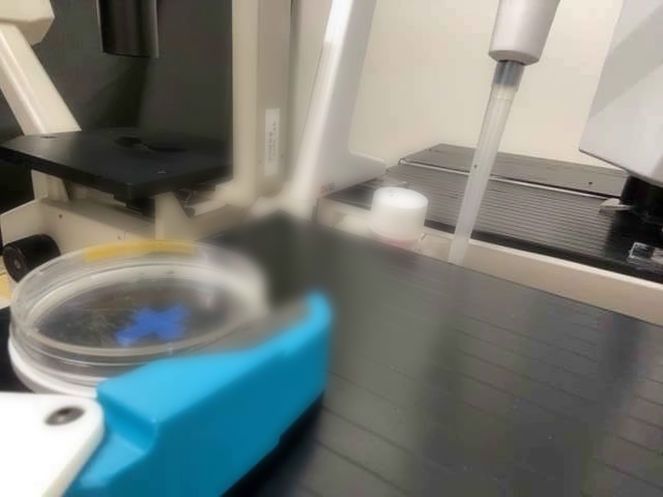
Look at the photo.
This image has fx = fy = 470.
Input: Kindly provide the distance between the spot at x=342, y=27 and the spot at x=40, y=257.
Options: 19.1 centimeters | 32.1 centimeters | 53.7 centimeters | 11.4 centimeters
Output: 32.1 centimeters
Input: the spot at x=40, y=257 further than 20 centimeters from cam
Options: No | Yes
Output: Yes
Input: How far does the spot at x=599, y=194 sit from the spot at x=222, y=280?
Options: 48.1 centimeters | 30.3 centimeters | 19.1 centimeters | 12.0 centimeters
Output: 48.1 centimeters
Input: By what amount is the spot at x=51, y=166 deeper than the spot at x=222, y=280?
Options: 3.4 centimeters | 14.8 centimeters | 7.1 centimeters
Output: 14.8 centimeters
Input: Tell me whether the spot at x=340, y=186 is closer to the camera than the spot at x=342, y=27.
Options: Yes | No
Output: No
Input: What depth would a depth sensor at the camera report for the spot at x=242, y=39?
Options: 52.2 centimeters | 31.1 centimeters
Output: 31.1 centimeters
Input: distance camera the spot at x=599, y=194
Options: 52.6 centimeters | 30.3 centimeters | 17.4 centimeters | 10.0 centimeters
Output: 52.6 centimeters
